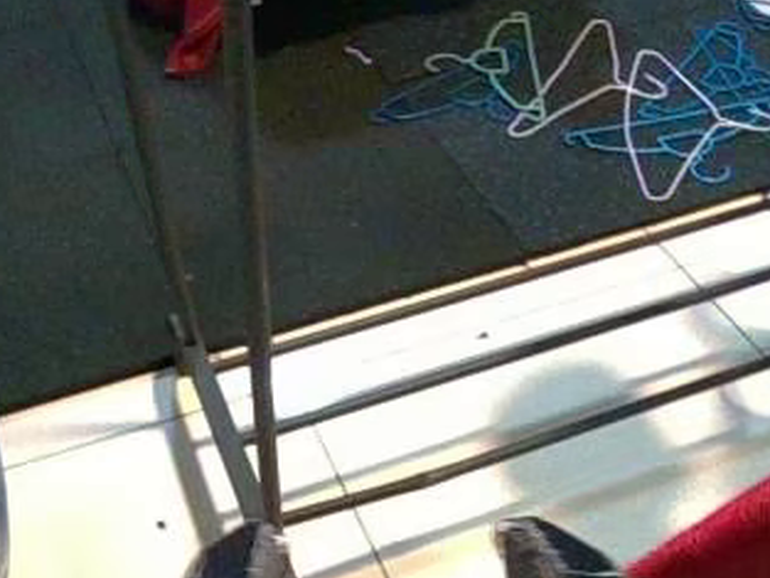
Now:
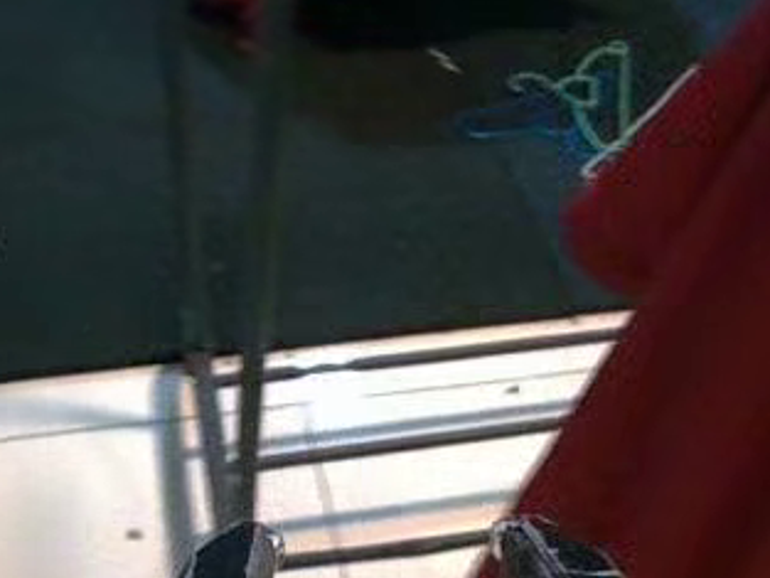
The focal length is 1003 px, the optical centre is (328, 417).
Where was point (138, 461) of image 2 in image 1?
[153, 459]
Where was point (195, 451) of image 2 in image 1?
[204, 440]
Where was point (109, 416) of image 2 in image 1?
[118, 424]
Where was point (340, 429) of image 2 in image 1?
[332, 397]
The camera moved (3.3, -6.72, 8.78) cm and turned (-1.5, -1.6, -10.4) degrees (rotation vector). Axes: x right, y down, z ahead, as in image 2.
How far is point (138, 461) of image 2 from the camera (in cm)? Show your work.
In image 1: (153, 459)
Lens distortion: small
Corrected for the turn = (153, 459) rotated by (1.5, 1.6, 10.4) degrees = (179, 403)
Disparity in y = 403 - 461 = -58 px
Pixels from centre = 403 - 417 = -14 px
Depth = (focal length × move down - pixels from centre × move ahead) / disparity = (1003 × (-6.72) - (-14) × 8.78) / (-58) = (-6740.16 - (-122.92)) / (-58) = -6617.24 / (-58) = 114.1 cm
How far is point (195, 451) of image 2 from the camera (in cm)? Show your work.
In image 1: (204, 440)
Lens distortion: small
Corrected for the turn = (204, 440) rotated by (1.5, 1.6, 10.4) degrees = (232, 394)
Disparity in y = 394 - 451 = -57 px
Pixels from centre = 394 - 417 = -23 px
Depth = (focal length × move down - pixels from centre × move ahead) / disparity = (1003 × (-6.72) - (-23) × 8.78) / (-57) = (-6740.16 - (-201.94)) / (-57) = -6538.22 / (-57) = 114.7 cm
